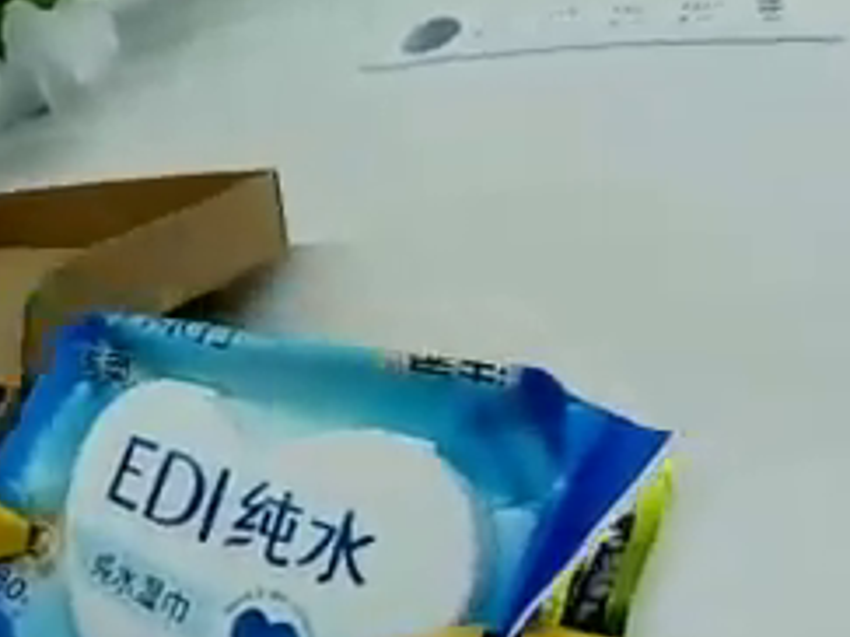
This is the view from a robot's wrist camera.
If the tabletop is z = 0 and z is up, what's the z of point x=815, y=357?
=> 0.0 centimetres.
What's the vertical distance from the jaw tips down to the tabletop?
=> 8.1 centimetres.
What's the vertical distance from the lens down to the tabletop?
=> 21.2 centimetres.
